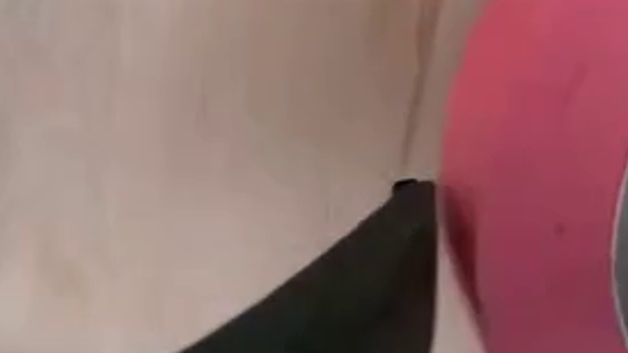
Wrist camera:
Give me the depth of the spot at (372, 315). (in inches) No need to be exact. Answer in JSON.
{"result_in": 3}

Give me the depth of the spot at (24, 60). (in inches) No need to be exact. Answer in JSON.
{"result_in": 5}

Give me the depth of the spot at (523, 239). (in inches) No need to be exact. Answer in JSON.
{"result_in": 3}

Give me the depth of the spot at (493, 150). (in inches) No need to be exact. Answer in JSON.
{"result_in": 3}

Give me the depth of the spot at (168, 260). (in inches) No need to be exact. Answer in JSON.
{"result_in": 6}

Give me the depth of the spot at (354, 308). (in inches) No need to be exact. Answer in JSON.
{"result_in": 3}

